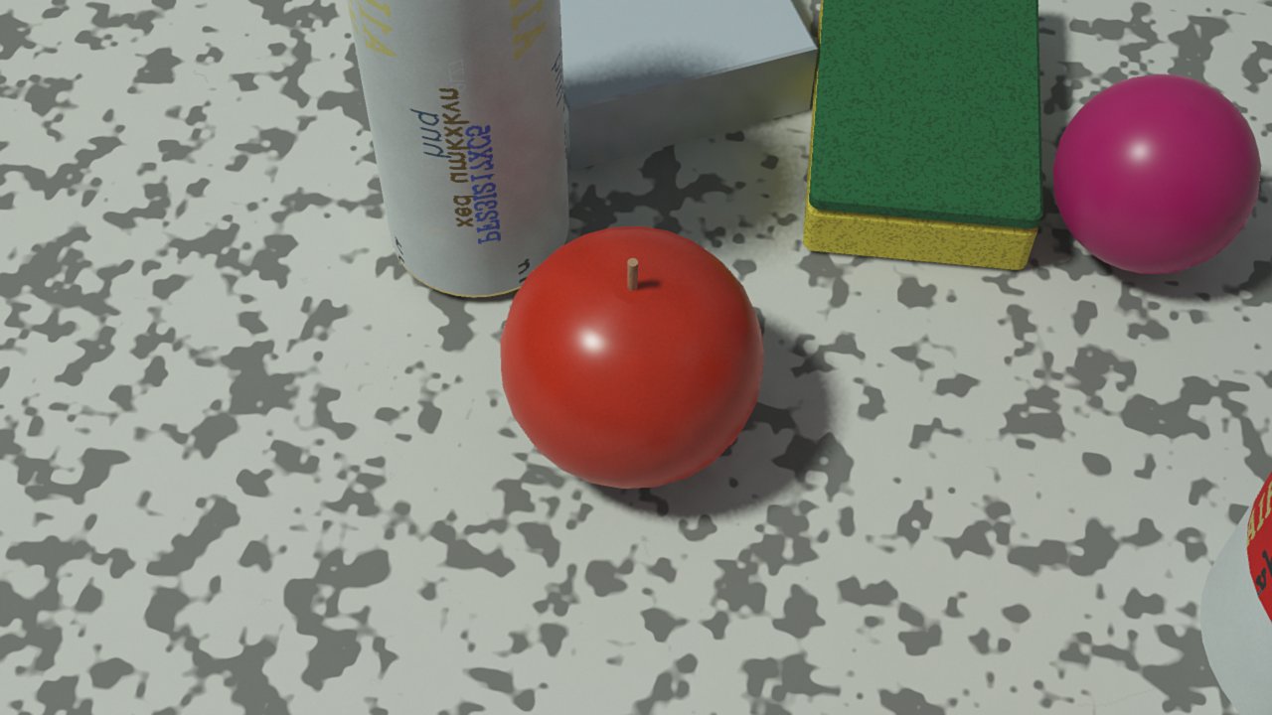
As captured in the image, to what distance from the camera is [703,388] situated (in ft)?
1.38

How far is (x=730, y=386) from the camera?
1.400ft

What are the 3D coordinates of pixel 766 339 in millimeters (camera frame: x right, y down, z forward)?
(37, -5, 491)

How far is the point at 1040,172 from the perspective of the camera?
492mm

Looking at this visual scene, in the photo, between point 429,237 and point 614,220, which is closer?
point 429,237

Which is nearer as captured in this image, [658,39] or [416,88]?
[416,88]

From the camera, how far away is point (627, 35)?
51.7cm

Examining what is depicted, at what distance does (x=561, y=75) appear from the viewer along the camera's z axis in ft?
1.48

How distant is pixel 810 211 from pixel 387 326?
0.414 ft

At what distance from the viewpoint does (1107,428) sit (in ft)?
1.56

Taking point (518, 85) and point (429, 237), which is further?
point (429, 237)

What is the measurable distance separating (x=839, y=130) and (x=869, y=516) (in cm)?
11.6

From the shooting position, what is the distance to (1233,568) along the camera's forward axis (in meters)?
0.42

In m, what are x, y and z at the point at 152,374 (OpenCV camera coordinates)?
(-0.136, 0.005, 0.483)

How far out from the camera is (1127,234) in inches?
18.58

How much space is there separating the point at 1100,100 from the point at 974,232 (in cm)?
5.0

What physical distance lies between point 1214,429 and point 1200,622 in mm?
60
